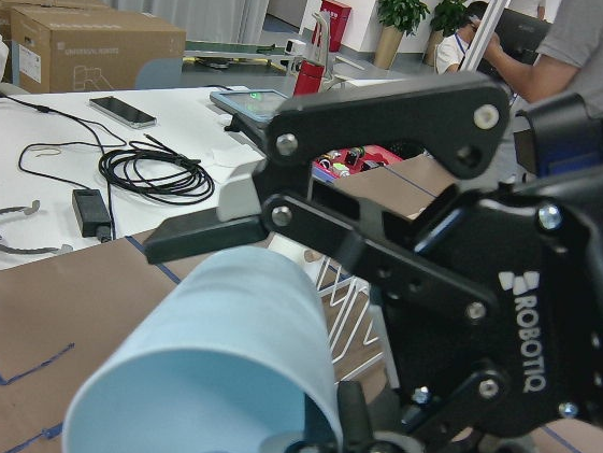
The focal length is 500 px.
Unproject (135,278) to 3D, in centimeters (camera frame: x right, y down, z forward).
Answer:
(-21.9, 6.8, 65.8)

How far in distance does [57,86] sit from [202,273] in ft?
9.465

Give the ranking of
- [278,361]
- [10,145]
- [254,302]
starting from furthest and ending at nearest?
[10,145], [254,302], [278,361]

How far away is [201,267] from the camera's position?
7.24 inches

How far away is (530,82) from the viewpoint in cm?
150.6

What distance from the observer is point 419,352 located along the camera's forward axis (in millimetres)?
144

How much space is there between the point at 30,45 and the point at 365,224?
118.58 inches

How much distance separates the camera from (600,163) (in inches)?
6.87

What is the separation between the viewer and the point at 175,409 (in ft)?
0.523

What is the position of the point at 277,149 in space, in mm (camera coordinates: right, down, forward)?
(-6, -20, 130)

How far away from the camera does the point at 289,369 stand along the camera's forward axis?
121 mm

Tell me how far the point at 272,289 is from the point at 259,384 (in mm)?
41

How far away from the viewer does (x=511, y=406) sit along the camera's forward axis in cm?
14.6

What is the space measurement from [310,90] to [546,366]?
126.2cm

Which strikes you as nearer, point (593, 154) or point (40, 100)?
point (593, 154)

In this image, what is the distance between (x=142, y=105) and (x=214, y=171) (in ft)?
1.168

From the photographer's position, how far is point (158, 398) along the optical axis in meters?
0.156

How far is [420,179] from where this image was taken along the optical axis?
124.2 centimetres

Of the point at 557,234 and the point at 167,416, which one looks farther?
the point at 167,416

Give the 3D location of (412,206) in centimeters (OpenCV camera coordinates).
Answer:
(24.3, -4.5, 109.7)

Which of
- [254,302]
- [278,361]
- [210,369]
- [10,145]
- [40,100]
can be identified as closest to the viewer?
[278,361]

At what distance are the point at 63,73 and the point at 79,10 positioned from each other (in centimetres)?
53.3

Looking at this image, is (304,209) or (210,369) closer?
(304,209)
